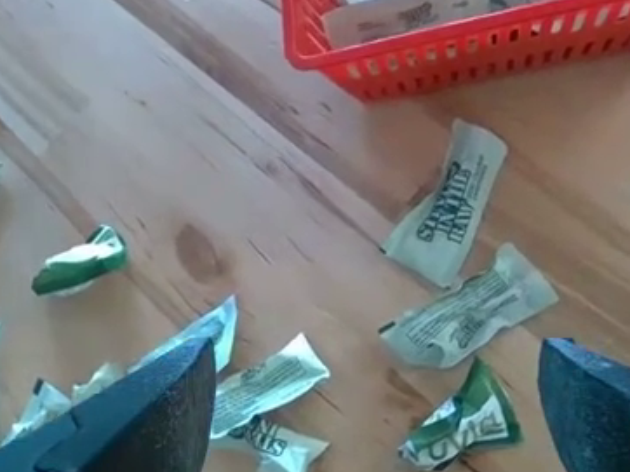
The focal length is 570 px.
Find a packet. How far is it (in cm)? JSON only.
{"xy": [439, 331], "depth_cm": 21.5}
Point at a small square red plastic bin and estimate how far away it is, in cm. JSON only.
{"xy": [622, 18], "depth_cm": 19.0}
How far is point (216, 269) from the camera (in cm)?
25.0
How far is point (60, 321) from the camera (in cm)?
26.7
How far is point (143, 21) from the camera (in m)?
0.288
